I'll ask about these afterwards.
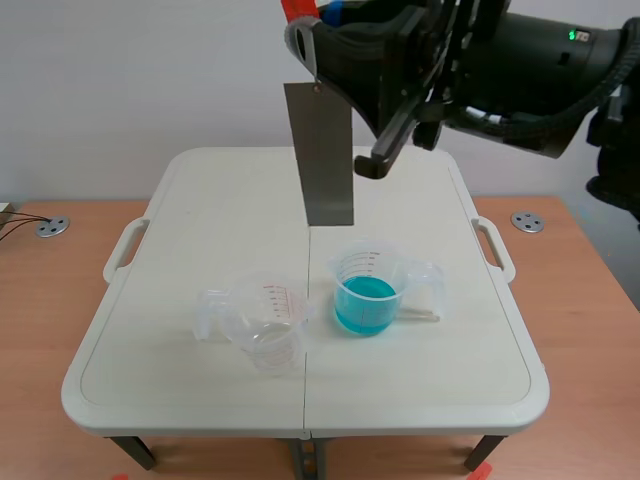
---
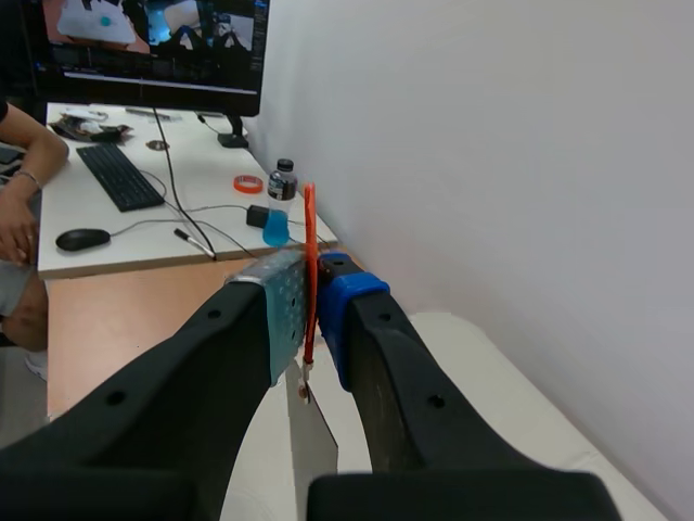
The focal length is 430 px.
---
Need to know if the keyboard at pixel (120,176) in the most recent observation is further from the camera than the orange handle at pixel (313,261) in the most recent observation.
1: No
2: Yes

2

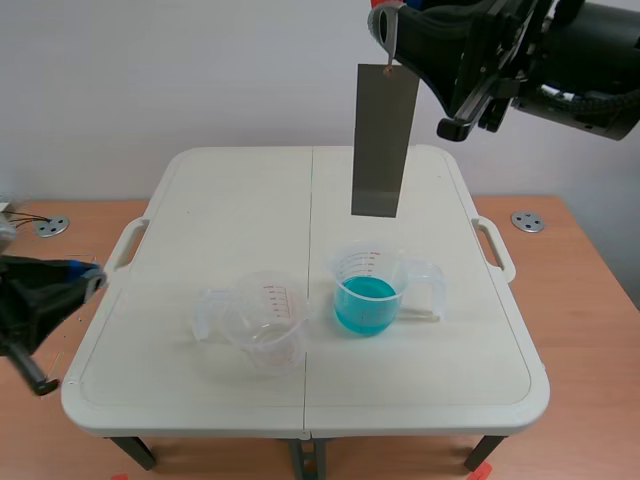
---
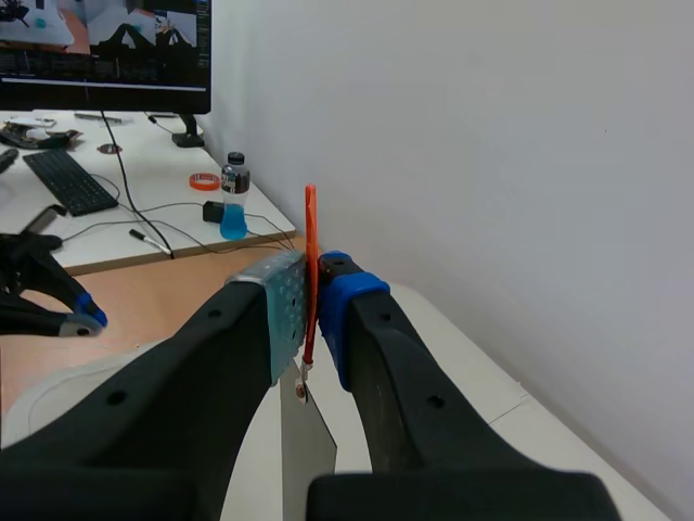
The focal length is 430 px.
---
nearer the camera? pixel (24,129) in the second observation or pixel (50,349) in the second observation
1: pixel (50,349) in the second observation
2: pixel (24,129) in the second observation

1

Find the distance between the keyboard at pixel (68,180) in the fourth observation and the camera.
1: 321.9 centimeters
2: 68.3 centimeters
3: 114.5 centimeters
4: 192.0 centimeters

3

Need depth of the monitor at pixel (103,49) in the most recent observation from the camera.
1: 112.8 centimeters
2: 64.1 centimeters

1

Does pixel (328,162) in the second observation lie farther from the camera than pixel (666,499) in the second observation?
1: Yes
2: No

1

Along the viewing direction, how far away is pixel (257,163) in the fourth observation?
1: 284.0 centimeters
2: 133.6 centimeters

2

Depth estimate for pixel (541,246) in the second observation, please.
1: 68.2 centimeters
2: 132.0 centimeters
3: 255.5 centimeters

1

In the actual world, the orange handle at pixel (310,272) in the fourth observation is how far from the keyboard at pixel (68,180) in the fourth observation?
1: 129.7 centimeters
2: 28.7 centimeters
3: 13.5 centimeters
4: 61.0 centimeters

1

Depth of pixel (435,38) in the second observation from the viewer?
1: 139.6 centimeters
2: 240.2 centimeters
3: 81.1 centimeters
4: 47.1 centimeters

3

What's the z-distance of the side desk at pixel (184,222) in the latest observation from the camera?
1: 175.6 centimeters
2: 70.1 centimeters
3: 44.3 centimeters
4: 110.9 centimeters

4

